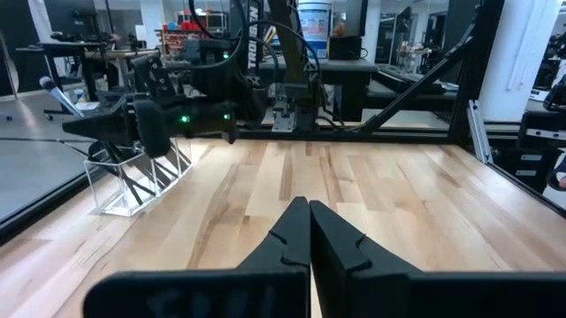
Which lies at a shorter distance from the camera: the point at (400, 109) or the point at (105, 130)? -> the point at (105, 130)
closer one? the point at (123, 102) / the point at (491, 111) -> the point at (123, 102)
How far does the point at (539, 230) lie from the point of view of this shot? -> about 0.373 m
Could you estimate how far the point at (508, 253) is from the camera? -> about 0.333 m
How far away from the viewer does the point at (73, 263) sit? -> about 0.308 m
